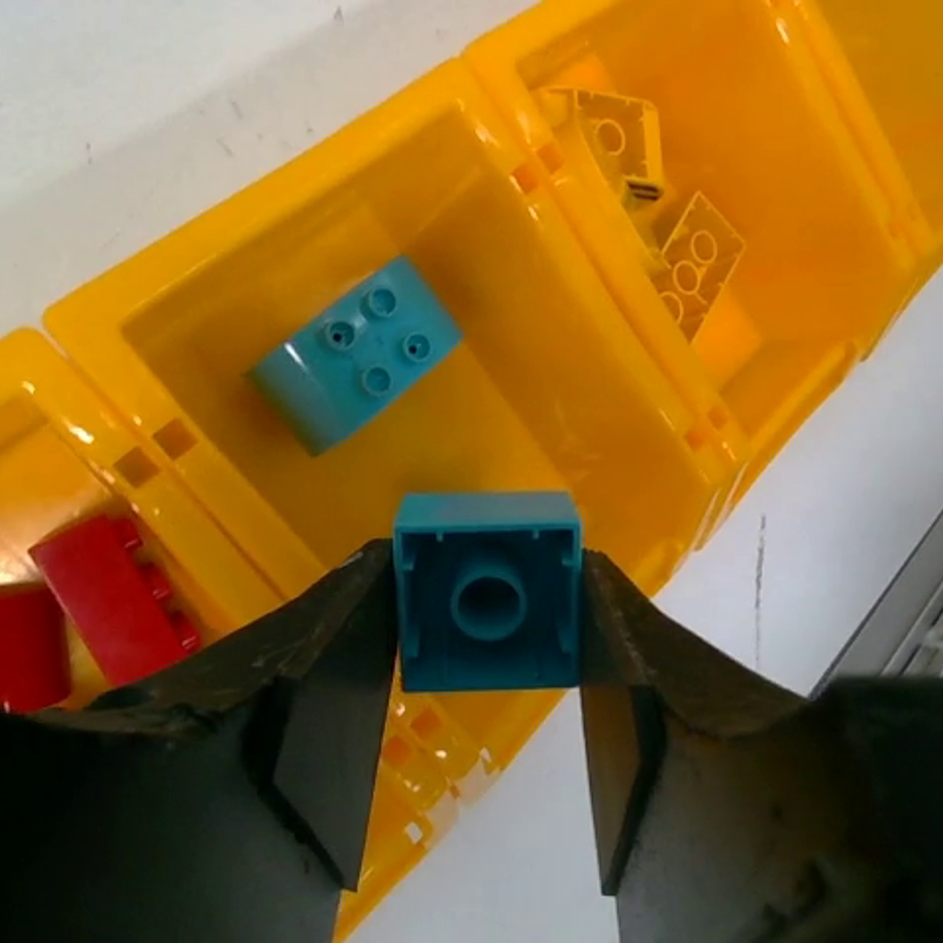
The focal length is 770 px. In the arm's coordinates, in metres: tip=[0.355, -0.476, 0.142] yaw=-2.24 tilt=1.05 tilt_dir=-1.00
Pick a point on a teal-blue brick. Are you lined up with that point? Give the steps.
Teal-blue brick: pixel (486, 613)
Going straight down, the gripper lands at: (483, 564)
Gap right in the picture ≈ -0.005 m
Gap up in the picture ≈ -0.008 m
Picture right, in the arm's axes = (cos(yaw), sin(yaw)) = (cos(-2.24), sin(-2.24)) = (-0.620, -0.784)
Picture up, in the arm's axes = (-sin(yaw), cos(yaw)) = (0.784, -0.620)
Move = gap right × picture right + gap up × picture up = -0.005 × (-0.620, -0.784) + (-0.008) × (0.784, -0.620) = (-0.003, 0.009) m
Goal = tip + move = (0.355, -0.476) + (-0.003, 0.009) = (0.352, -0.467) m
Distance to move = √((-0.003)² + 0.009²) = 0.009 m
Lined up (within 0.02 m)? 0.009 < 0.02, so yes
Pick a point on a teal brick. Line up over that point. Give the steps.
Teal brick: pixel (354, 354)
Going straight down, the gripper lands at: (483, 564)
Gap right in the picture ≈ -0.003 m
Gap up in the picture ≈ 0.057 m
Picture right, in the arm's axes = (cos(yaw), sin(yaw)) = (cos(-2.24), sin(-2.24)) = (-0.620, -0.784)
Picture up, in the arm's axes = (-sin(yaw), cos(yaw)) = (0.784, -0.620)
Move = gap right × picture right + gap up × picture up = -0.003 × (-0.620, -0.784) + 0.057 × (0.784, -0.620) = (0.047, -0.033) m
Goal = tip + move = (0.355, -0.476) + (0.047, -0.033) = (0.402, -0.509) m
Distance to move = √(0.047² + (-0.033)²) = 0.057 m
Already lined up (within 0.02 m)? 0.057 ≥ 0.02, so no
